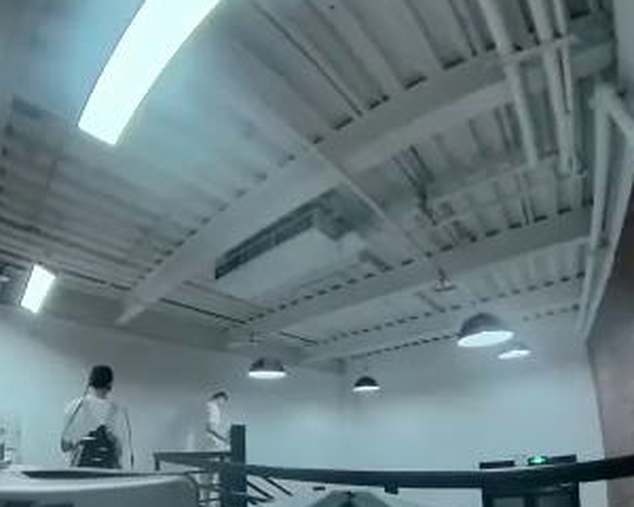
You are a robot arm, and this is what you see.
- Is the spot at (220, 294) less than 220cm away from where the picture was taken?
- No
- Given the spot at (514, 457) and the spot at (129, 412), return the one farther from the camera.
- The spot at (514, 457)
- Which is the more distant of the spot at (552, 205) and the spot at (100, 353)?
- The spot at (100, 353)
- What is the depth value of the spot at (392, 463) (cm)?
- 589cm
